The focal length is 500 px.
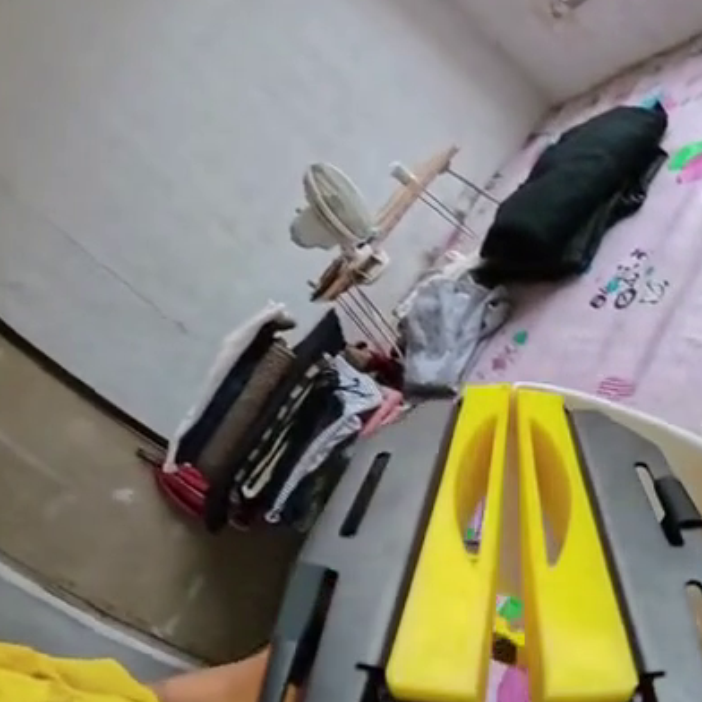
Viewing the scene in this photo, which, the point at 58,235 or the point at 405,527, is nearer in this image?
the point at 405,527

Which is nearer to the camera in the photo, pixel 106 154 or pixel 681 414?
pixel 681 414

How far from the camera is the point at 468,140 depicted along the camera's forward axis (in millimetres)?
2221

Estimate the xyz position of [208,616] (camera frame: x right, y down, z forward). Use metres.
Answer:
(-0.700, 1.156, 2.092)

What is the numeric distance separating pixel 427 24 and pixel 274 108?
850 mm

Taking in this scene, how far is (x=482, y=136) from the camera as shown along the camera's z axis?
2.236m

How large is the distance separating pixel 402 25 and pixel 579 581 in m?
2.554

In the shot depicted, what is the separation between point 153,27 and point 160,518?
1.986 meters

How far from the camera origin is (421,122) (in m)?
2.162

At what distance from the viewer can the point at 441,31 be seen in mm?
2140

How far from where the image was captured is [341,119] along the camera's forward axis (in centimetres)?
207.5

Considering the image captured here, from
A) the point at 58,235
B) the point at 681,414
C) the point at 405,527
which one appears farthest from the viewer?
the point at 58,235

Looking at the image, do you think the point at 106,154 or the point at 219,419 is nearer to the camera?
the point at 219,419

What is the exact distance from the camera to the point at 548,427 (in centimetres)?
9.5

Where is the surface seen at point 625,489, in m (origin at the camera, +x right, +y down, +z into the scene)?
(0.047, 0.024, 0.076)

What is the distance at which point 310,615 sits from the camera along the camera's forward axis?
0.068 meters

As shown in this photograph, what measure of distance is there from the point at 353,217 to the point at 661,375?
0.838 m

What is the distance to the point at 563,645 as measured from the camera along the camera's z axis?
0.183 ft

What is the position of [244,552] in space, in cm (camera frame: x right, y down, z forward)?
(-49.7, 85.2, 211.3)

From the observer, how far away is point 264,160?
2.009 metres

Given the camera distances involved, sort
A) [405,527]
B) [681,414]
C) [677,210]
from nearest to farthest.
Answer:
1. [405,527]
2. [681,414]
3. [677,210]

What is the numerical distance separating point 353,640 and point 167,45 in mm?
2348

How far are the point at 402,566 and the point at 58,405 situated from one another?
7.138 ft
